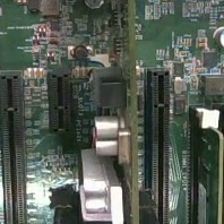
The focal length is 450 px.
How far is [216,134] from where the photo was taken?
169 millimetres

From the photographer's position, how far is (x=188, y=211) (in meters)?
0.20

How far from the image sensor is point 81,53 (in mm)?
185

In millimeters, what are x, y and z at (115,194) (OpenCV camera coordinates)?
(1, 23, 129)

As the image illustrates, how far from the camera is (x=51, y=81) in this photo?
179 millimetres

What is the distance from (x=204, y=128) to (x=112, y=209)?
67mm

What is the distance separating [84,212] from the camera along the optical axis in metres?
0.13

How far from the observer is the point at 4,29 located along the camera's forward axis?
0.18 m

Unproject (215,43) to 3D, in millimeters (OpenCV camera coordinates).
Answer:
(44, -29, 191)

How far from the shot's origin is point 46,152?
194 mm

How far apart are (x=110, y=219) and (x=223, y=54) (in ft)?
0.32

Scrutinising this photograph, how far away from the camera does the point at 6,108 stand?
0.601 feet

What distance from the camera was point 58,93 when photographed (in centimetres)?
18.2

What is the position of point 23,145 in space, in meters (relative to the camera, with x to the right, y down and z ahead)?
(-0.038, 0.014, 0.191)

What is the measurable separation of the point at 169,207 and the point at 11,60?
93mm
